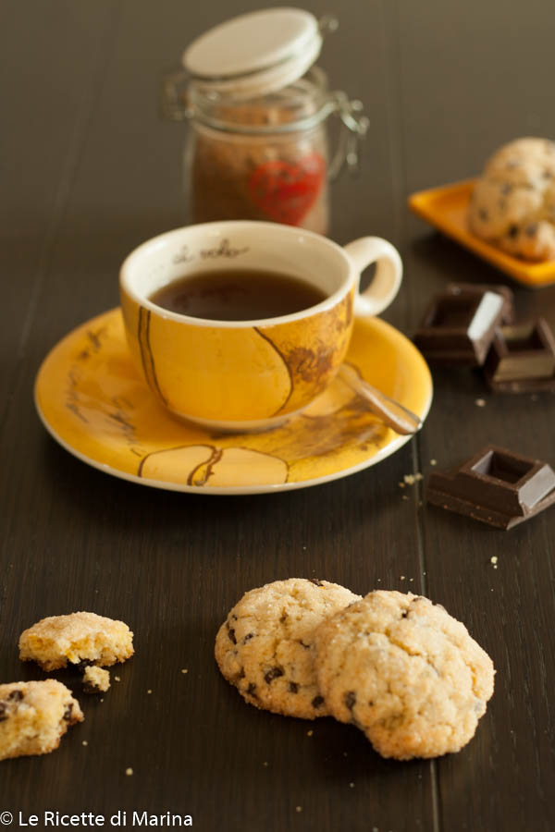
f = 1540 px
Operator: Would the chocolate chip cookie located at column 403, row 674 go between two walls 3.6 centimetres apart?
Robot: No.
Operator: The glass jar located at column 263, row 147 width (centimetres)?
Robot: 8.0 centimetres.
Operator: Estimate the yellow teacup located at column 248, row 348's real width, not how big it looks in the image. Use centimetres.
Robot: 8.0 centimetres.
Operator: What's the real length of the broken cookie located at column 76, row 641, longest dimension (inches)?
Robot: 1.5 inches.
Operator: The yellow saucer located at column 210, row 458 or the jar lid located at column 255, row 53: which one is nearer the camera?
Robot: The yellow saucer.
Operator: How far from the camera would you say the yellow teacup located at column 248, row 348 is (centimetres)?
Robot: 57.7 centimetres.
